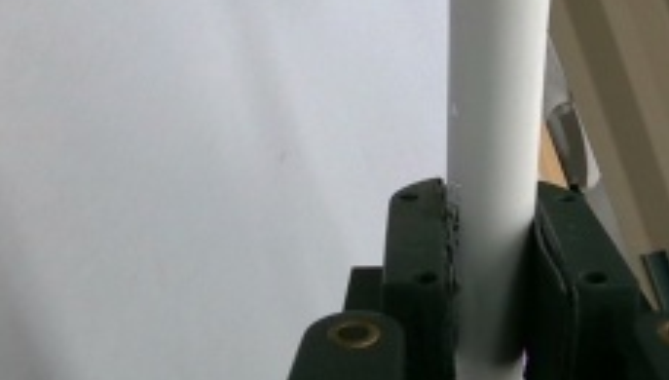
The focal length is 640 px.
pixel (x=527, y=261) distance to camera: 8.5 cm
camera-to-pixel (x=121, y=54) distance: 19.7 cm
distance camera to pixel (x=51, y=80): 17.9 cm
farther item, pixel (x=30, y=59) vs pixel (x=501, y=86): pixel (x=30, y=59)
